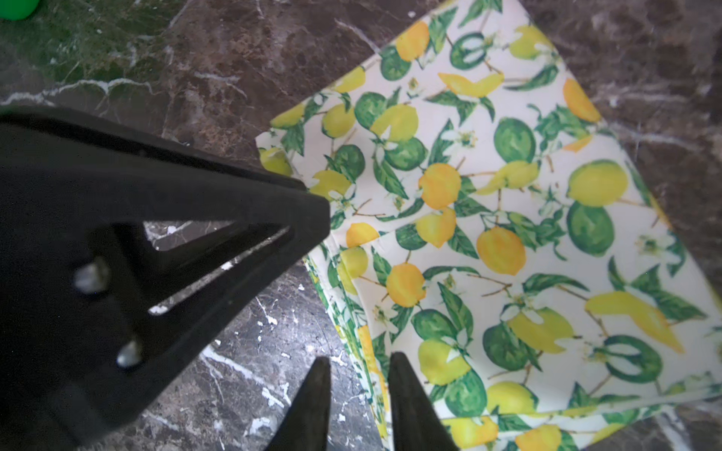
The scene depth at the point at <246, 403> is 0.19 meters.
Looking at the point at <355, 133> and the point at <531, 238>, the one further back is the point at <355, 133>.
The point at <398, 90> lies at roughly 0.15 meters from the camera.
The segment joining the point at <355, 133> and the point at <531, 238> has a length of 0.11 meters.
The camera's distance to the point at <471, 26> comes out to 0.14 meters.
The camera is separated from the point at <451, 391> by 0.13 meters.
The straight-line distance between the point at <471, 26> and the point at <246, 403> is 0.28 meters.
